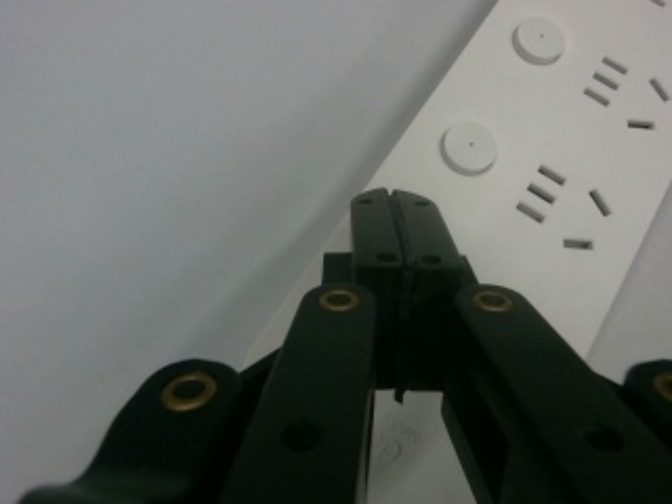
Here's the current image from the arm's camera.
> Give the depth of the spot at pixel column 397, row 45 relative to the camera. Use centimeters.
16.7 centimeters.
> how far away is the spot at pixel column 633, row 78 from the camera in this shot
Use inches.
5.1 inches.
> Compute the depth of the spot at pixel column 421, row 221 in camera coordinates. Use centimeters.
9.3 centimeters.
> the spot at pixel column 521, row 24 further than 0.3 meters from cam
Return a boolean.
False
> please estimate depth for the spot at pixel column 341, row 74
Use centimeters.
16.3 centimeters.
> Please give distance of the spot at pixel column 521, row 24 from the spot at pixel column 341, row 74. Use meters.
0.062 meters.
